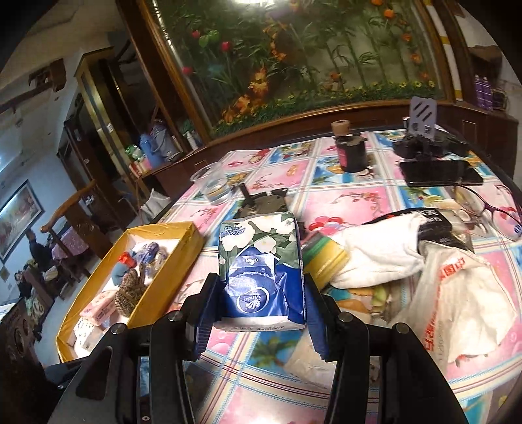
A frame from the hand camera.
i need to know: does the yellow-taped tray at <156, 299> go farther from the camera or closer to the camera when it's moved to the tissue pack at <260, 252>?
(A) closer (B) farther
(A) closer
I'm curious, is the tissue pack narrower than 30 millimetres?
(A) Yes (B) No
(B) No
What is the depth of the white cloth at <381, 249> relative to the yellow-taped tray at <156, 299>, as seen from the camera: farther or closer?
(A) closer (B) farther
(A) closer
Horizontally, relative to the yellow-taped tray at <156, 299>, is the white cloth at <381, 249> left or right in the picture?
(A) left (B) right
(B) right
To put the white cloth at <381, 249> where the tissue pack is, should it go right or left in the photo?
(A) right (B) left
(B) left
